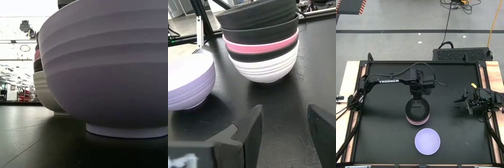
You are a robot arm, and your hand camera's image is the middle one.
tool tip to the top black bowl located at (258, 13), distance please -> ~17.0 centimeters.
